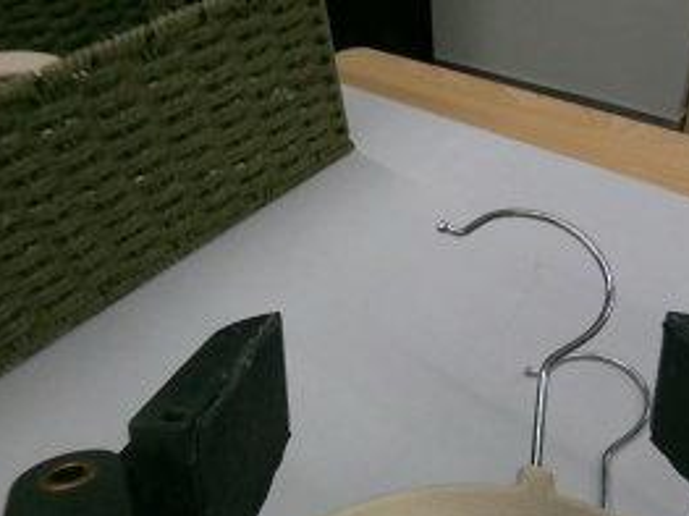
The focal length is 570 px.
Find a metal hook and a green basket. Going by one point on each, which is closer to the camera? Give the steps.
Metal hook: pixel (512, 213), depth: about 32.1 cm
Green basket: pixel (48, 189), depth: about 26.7 cm
Depths: 26.7 < 32.1
Answer: green basket
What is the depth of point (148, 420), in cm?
6.4
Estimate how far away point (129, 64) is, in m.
0.270
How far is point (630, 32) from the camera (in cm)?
130.0
